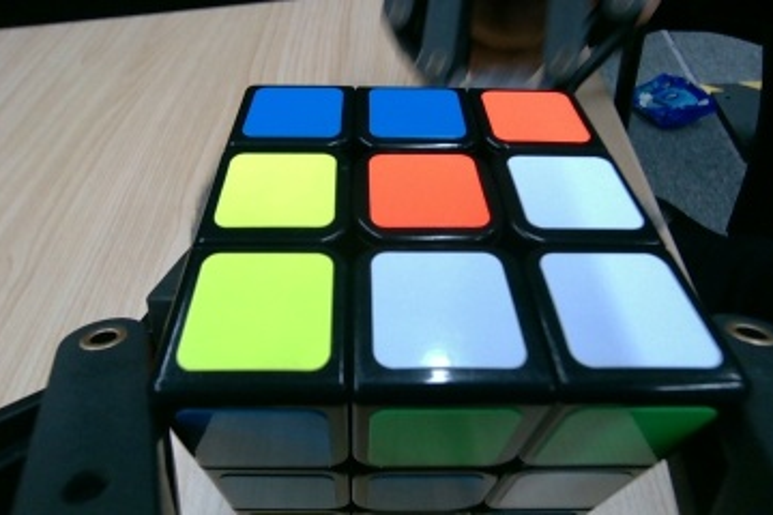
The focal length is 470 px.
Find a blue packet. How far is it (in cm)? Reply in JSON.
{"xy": [673, 101], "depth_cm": 120.6}
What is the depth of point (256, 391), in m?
0.058
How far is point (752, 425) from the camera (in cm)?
5.5
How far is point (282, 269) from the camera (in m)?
0.069
